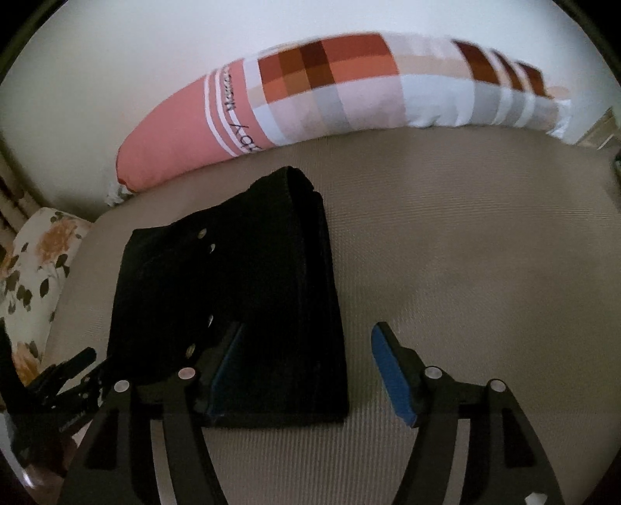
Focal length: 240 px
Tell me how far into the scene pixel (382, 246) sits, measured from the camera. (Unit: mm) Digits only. 200
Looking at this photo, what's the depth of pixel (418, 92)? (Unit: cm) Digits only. 22
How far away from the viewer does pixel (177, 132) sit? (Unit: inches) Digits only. 12
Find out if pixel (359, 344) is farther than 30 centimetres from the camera no
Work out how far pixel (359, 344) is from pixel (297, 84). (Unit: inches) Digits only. 12
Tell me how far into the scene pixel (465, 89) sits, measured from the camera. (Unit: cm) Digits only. 20
